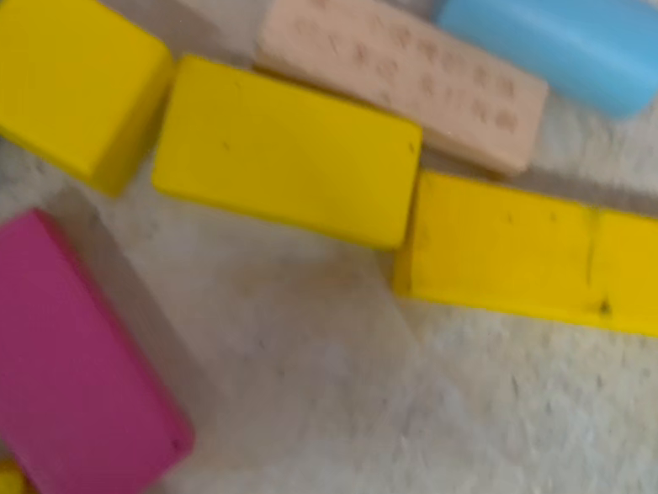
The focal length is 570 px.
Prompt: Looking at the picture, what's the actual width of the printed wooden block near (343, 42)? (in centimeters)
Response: 2.4

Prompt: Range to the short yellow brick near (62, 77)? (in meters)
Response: 0.110

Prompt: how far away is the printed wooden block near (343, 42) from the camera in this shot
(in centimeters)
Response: 14.0

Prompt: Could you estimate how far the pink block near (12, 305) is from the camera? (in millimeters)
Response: 116

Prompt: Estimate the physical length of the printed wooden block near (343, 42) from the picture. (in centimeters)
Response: 7.4

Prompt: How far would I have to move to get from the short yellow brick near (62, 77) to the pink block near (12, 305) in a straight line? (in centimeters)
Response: 4.4

